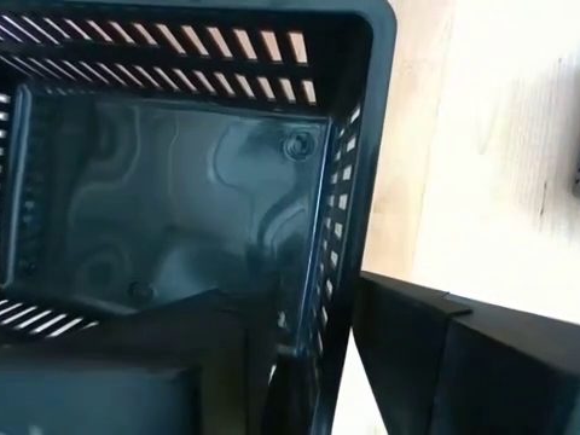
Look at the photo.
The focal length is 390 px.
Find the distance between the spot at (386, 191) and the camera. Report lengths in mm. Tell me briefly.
The camera sees the spot at (386, 191) at a depth of 280 millimetres.

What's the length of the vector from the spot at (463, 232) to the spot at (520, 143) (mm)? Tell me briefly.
Between the spot at (463, 232) and the spot at (520, 143), the distance is 70 millimetres.

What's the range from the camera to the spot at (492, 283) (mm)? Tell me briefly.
The camera sees the spot at (492, 283) at a depth of 262 millimetres.

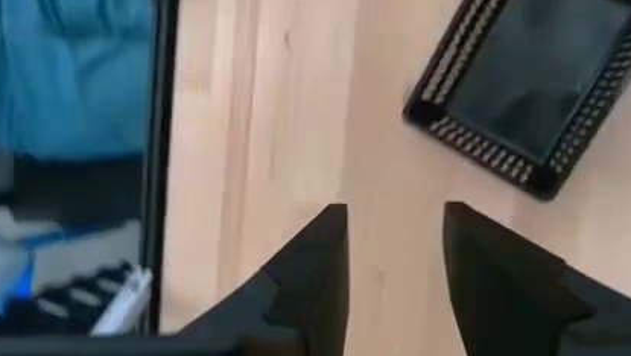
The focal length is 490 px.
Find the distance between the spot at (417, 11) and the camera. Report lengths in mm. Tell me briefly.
The camera sees the spot at (417, 11) at a depth of 378 millimetres.

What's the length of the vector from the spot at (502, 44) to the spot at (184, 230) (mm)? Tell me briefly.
Between the spot at (502, 44) and the spot at (184, 230), the distance is 341 millimetres.

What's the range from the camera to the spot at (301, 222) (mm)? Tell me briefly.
The camera sees the spot at (301, 222) at a depth of 440 millimetres.

